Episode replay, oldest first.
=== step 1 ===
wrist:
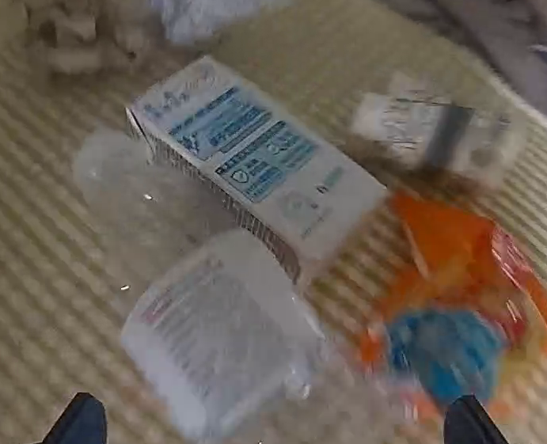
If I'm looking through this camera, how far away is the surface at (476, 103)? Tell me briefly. 291 mm, roughly.
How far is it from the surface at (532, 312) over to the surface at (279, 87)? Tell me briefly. About 180 mm, straight-line.
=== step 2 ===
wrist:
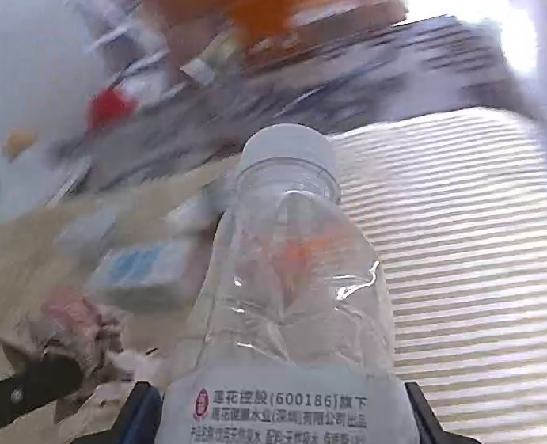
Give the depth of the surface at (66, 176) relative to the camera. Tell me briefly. Around 708 mm.
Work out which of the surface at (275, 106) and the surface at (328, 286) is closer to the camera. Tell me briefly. The surface at (328, 286) is closer to the camera.
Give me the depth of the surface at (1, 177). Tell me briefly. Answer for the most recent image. Around 729 mm.
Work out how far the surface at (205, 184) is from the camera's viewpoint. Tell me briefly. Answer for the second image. Close to 494 mm.
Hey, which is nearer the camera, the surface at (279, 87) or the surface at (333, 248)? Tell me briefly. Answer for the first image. The closer one is the surface at (333, 248).
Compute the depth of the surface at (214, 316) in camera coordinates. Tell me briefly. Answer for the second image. The surface at (214, 316) sits about 115 mm away.
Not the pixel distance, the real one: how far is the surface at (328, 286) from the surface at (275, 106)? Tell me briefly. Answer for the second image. I'd say 507 mm.
